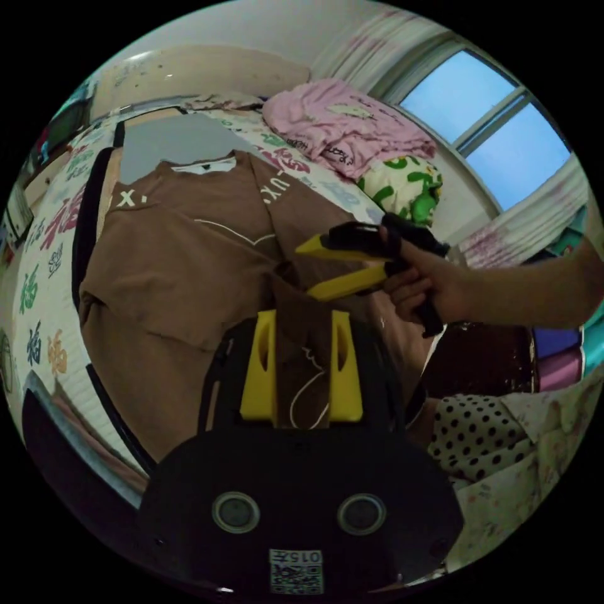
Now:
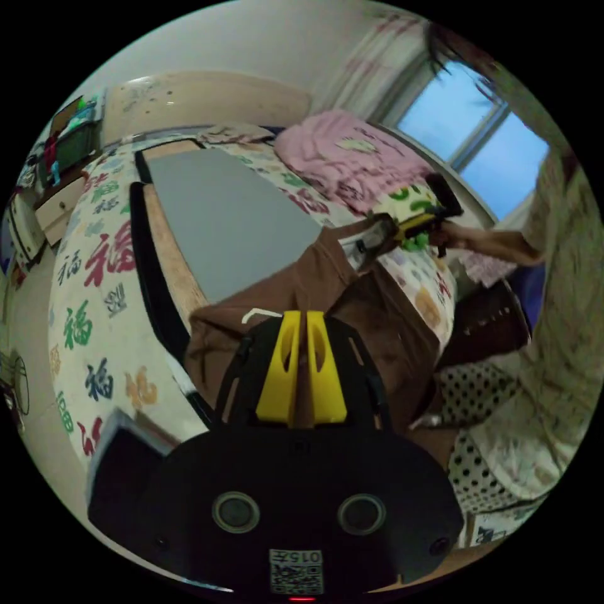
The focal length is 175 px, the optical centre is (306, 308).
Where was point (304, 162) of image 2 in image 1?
[289, 124]
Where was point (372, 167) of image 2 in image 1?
[366, 131]
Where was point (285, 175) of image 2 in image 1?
[267, 136]
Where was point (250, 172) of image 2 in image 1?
[227, 132]
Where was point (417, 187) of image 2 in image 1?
[416, 159]
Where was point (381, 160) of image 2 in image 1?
[376, 126]
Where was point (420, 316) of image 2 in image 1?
hidden
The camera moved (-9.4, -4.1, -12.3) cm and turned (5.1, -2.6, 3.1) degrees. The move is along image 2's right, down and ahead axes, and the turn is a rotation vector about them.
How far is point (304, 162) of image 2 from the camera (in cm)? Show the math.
Same point in image 1: (289, 124)
Lens distortion: too large to triangulate
Estimated depth ~ 82.3 cm
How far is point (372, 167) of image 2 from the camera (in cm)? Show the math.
Same point in image 1: (366, 131)
Lens distortion: too large to triangulate
Estimated depth ~ 73.8 cm
